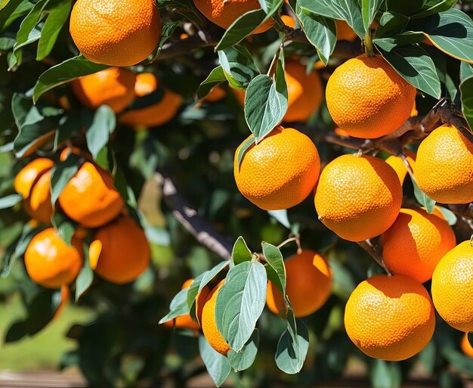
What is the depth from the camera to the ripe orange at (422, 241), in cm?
118.7
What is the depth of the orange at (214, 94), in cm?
154.2
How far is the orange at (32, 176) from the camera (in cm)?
142.2
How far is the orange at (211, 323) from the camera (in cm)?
119.1
